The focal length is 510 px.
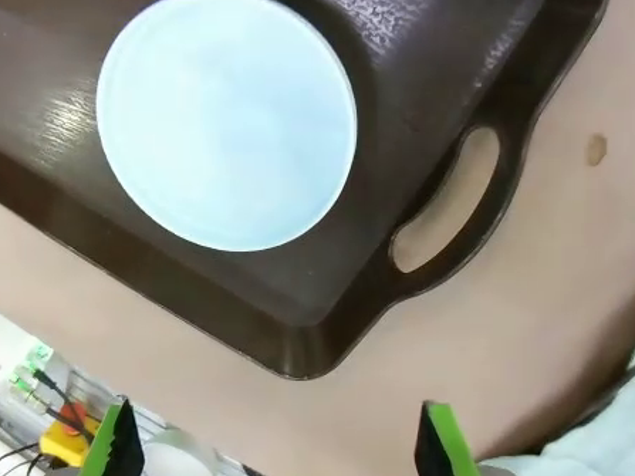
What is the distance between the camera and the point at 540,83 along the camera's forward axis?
0.653 ft

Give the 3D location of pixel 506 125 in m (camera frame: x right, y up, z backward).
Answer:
(0.083, 0.050, -0.214)

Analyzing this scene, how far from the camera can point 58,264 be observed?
35.3 cm

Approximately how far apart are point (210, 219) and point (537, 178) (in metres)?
0.16

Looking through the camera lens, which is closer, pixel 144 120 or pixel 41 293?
pixel 144 120

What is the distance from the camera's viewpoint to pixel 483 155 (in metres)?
0.24

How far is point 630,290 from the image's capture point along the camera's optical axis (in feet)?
0.82

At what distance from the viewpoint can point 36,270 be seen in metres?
0.36

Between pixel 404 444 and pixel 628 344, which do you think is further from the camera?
pixel 404 444

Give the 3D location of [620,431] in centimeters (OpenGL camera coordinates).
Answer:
(20.3, -12.1, -28.5)

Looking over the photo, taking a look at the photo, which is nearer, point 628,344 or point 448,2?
point 448,2

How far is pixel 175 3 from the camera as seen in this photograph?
0.600 feet

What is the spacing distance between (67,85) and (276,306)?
0.19 m

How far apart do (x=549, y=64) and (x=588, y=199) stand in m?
0.08

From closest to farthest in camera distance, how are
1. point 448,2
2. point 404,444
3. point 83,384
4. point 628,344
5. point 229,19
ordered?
point 229,19
point 448,2
point 628,344
point 404,444
point 83,384

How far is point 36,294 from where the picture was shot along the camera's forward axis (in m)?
0.38

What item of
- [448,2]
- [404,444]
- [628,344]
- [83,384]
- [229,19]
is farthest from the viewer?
[83,384]

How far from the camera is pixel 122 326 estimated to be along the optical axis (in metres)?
0.37

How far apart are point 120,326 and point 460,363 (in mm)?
246

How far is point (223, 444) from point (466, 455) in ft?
1.11

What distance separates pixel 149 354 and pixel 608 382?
1.068ft

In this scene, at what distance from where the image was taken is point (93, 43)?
25.8cm

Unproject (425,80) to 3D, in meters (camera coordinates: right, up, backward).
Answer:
(0.051, 0.073, -0.230)
